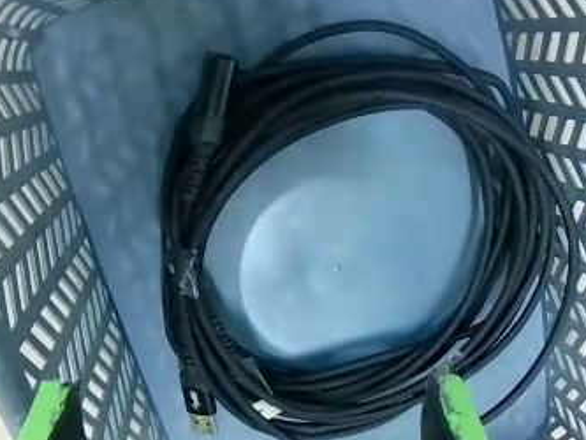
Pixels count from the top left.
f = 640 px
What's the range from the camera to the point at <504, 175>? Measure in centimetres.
27.8
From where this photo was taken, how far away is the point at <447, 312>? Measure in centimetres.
30.5
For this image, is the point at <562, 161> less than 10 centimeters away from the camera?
no
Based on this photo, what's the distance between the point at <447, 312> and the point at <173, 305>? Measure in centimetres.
13.3
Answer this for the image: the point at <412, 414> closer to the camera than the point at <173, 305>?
no
